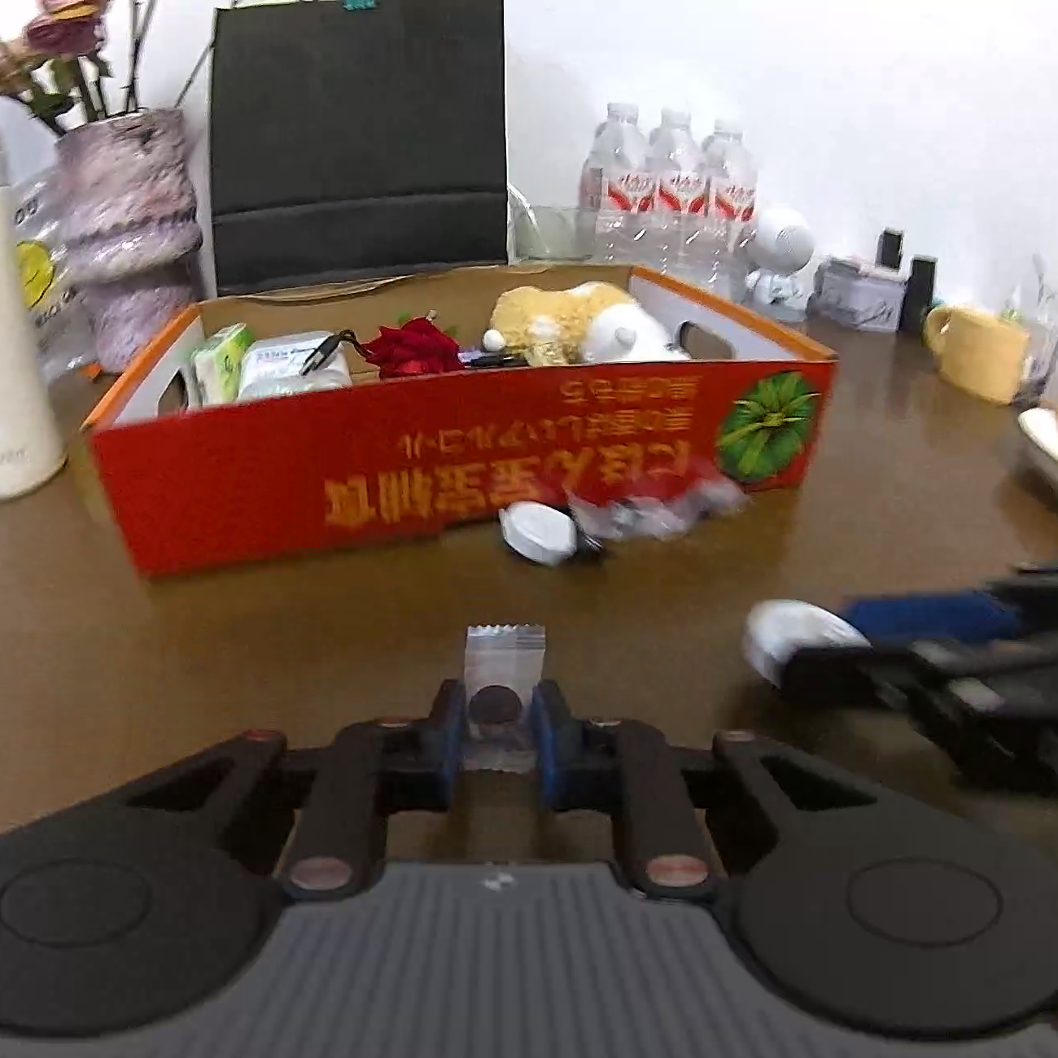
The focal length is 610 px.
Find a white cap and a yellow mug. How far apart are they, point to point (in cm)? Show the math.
White cap: pixel (542, 534), depth ≈ 23.5 cm
Yellow mug: pixel (981, 351), depth ≈ 43.9 cm
Offset across the image ≈ 49.5 cm
Depth offset = 43.9 - 23.5 = 20.4 cm
Distance = sqrt(offset across the image^2 + depth offset^2) = sqrt(49.5^2 + 20.4^2) = 53.5 cm
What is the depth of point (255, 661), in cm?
19.4
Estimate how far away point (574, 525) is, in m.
0.244
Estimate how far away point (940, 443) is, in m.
0.354
